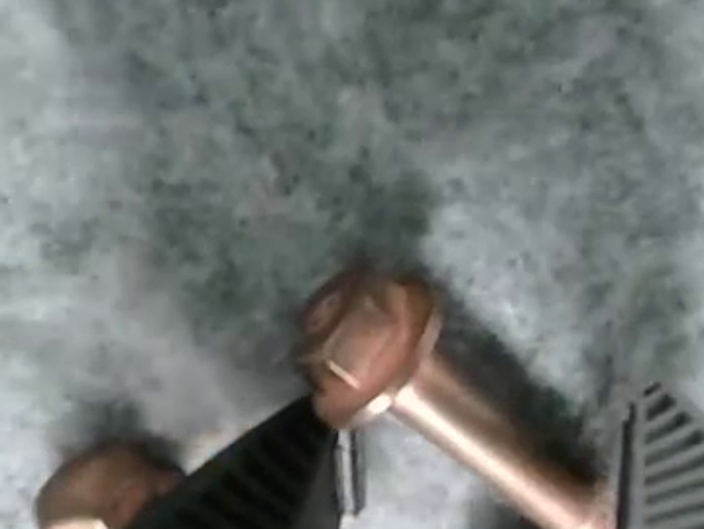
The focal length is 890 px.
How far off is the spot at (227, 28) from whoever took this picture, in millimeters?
Somewhere near 96mm.

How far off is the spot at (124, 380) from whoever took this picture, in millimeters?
Somewhere near 111mm.

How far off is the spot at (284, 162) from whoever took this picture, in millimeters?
Somewhere near 102mm.

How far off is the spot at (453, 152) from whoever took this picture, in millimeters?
Somewhere near 103mm.

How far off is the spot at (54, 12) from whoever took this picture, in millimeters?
Somewhere near 95mm.

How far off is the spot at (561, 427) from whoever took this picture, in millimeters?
Somewhere near 117mm.

